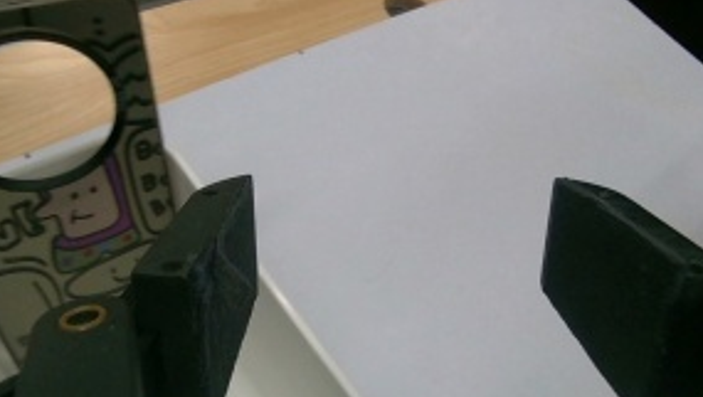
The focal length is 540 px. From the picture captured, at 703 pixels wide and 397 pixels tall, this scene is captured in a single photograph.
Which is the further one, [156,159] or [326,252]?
[326,252]

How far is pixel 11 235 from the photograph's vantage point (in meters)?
0.189

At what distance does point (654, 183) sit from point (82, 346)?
0.475m

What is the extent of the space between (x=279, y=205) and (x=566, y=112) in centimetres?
27.3

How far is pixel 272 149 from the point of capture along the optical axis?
356 millimetres

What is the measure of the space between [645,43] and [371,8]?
0.953ft

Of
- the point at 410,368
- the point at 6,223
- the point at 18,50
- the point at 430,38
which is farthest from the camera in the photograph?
the point at 430,38

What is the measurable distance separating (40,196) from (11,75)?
21.7 cm

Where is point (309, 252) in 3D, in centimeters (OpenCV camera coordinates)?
(-2.5, 3.3, 32.3)

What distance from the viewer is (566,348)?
1.101ft

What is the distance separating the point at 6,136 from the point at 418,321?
0.276 metres

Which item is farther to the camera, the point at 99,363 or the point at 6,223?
the point at 6,223

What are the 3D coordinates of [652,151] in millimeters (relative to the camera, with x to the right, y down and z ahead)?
(261, -41, 465)

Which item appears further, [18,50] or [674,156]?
[674,156]

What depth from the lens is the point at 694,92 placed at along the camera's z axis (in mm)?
531

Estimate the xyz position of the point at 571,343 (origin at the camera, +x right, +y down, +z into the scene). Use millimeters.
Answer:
(140, 93, 339)

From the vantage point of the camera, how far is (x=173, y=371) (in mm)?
72

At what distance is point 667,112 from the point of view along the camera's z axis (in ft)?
1.644

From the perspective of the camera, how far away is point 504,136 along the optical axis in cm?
42.4

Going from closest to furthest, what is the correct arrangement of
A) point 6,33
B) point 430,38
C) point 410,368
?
point 6,33, point 410,368, point 430,38

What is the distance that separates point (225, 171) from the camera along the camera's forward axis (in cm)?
33.7

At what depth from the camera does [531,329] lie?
337 millimetres

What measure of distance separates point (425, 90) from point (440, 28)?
8.2cm
